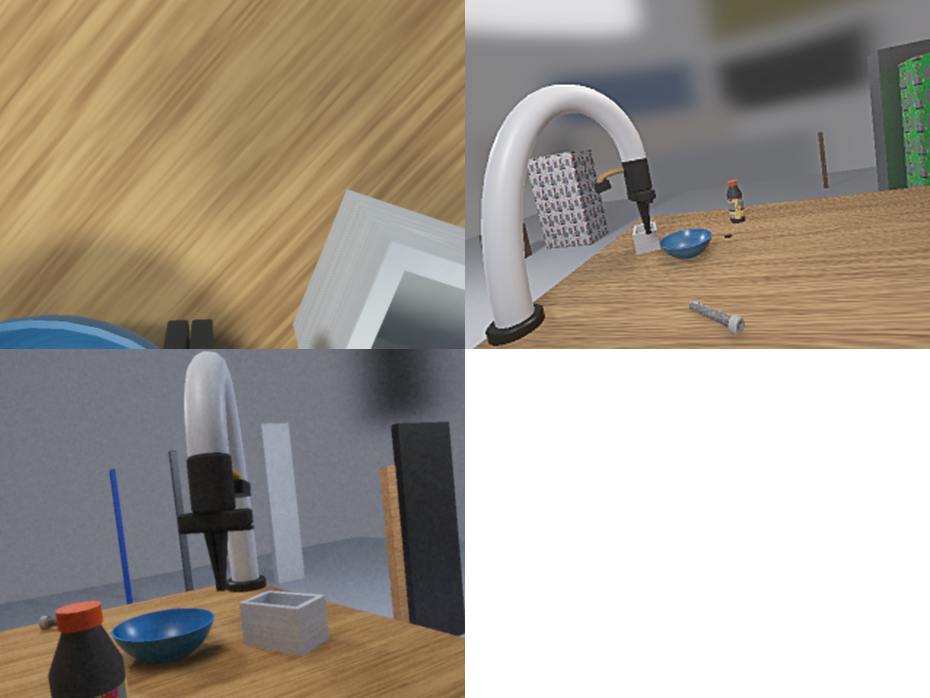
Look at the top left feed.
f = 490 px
Measure the sideways offset of the bin at (419,304) from the jaws.
Options: 9.7 cm left | 9.7 cm right
=> 9.7 cm right
Give the along-axis distance from the fingertip plane to the bin at (419,304).
Options: 6.3 cm | 3.0 cm
=> 6.3 cm
